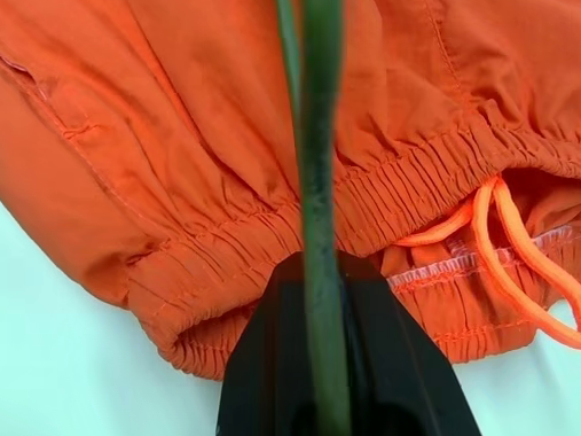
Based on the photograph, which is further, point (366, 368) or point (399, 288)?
point (399, 288)

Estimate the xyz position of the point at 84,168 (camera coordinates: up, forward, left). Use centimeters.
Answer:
(1.2, 10.3, 4.8)

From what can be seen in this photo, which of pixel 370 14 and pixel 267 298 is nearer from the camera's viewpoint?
pixel 267 298

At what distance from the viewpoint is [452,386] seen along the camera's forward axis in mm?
63

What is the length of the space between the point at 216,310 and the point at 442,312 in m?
0.054

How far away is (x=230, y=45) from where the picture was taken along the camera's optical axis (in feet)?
0.382

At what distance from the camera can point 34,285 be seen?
12.3 centimetres

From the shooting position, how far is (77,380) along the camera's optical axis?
0.122 meters

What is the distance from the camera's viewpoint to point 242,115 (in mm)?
116

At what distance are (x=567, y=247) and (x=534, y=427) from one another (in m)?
0.060

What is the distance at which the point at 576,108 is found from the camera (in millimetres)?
113

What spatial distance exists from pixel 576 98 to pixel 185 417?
5.20 inches

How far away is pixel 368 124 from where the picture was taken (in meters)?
0.108

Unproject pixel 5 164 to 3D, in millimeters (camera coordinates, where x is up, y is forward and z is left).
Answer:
(13, 102, 67)

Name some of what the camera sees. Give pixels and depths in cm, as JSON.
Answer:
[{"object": "orange drawstring", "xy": [530, 272], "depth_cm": 10.6}]

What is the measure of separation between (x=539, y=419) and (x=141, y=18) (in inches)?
6.51

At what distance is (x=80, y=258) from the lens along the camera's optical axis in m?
0.096
